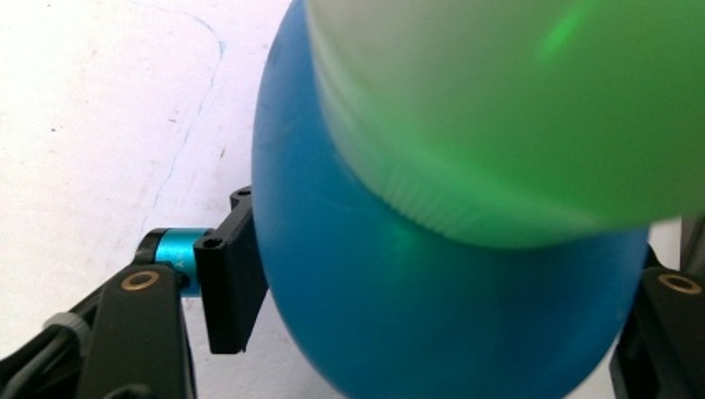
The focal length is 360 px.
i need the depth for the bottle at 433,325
65 mm

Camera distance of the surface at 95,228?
204 mm

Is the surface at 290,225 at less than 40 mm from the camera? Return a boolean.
false

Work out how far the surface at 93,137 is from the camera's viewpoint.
218 mm

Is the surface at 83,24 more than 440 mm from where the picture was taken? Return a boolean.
false

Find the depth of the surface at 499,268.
65 mm

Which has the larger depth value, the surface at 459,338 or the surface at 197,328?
the surface at 197,328

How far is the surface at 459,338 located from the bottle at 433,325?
5 mm

